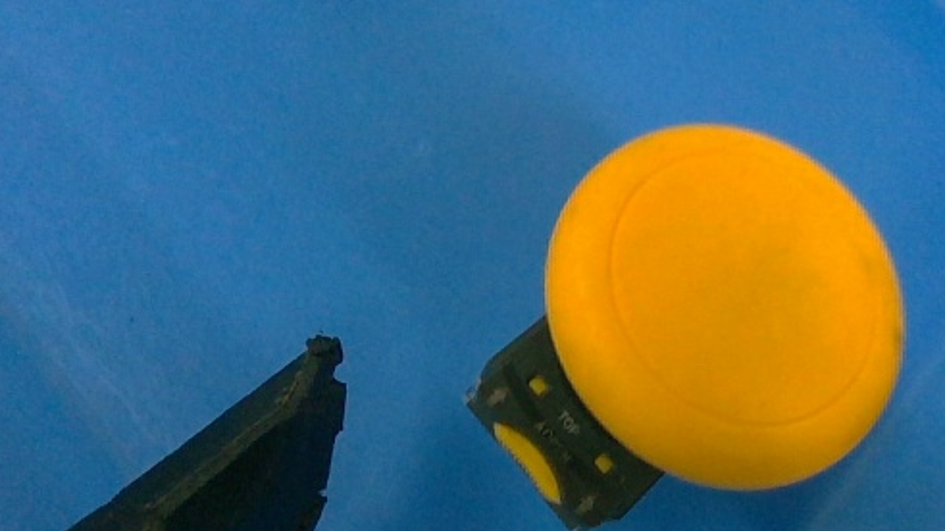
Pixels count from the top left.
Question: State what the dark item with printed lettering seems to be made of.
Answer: It seems to be made of hard plastic.

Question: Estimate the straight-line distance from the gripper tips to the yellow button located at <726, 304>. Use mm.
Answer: 29

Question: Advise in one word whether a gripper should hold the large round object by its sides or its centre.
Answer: Sides

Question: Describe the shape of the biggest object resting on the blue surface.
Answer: It has a round, disc-like top with a smooth, rounded edge.

